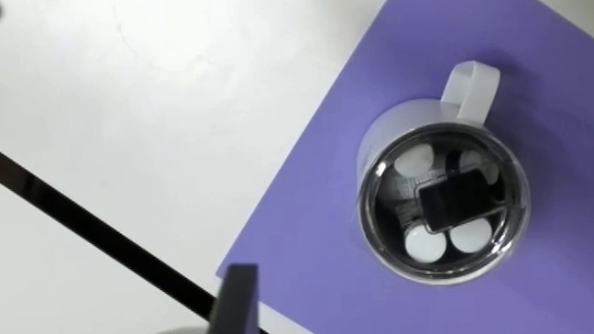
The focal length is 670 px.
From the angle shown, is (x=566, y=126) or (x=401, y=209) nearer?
(x=401, y=209)

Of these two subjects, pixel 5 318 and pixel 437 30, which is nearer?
pixel 437 30

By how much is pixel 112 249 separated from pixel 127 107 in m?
0.100

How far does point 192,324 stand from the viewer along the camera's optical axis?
1.542 feet

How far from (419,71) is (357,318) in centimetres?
17.2

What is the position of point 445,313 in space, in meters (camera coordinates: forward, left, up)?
(0.451, -0.102, -0.100)

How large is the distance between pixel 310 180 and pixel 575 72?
0.576ft

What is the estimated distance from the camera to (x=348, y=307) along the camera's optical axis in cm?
45.6

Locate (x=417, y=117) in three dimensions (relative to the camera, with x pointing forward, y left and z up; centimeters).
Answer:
(35.3, -6.3, 2.5)

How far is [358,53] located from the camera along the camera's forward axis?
0.417 m

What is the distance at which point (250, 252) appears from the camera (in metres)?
0.453

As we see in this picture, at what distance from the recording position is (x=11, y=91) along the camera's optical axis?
44.1 centimetres

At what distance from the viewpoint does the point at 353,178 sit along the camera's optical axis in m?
0.435

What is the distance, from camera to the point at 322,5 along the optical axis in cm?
41.3

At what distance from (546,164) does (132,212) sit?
272mm

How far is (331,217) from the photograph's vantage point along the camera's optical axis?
0.443 metres

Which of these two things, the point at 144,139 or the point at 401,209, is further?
the point at 144,139
